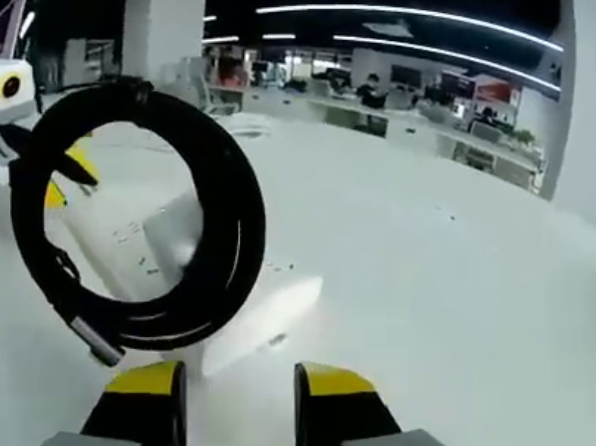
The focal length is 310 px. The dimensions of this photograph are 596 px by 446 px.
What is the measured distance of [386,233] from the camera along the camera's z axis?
331 mm

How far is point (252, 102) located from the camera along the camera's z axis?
115.30 inches

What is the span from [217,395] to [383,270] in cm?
17.7

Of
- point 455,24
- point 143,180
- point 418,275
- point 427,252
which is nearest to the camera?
point 418,275

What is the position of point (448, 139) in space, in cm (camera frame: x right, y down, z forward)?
(121.9, -65.6, 221.7)

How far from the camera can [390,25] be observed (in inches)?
172.75

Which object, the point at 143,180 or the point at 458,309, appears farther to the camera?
the point at 143,180

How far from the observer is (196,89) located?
3.327m

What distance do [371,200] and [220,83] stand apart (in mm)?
3932

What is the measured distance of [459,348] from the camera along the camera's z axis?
180mm

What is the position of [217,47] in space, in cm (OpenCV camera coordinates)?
(-134.4, -321.9, 489.3)

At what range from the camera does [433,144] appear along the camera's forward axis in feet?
7.043

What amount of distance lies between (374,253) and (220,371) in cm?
18.6

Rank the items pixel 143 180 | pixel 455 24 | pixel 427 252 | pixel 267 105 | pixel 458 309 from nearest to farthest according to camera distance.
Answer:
pixel 458 309 < pixel 427 252 < pixel 143 180 < pixel 267 105 < pixel 455 24

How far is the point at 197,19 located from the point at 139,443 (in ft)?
17.541

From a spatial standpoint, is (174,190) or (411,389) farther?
(174,190)

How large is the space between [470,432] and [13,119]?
438mm

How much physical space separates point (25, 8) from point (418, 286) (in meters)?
0.972

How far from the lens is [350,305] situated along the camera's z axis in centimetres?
20.8

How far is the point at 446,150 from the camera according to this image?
7.431 feet

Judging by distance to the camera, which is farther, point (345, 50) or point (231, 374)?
point (345, 50)

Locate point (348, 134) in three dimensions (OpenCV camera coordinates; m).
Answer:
(0.172, -0.290, 0.996)

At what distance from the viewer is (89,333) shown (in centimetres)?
8.7
